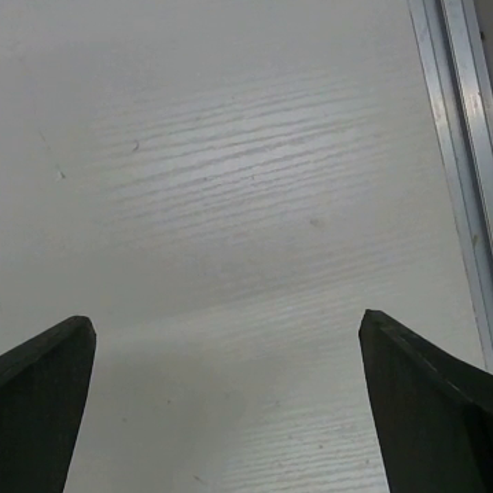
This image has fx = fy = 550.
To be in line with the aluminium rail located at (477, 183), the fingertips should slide 123 mm right.
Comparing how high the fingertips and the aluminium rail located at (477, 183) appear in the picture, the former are lower.
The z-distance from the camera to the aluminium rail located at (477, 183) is 274 mm.
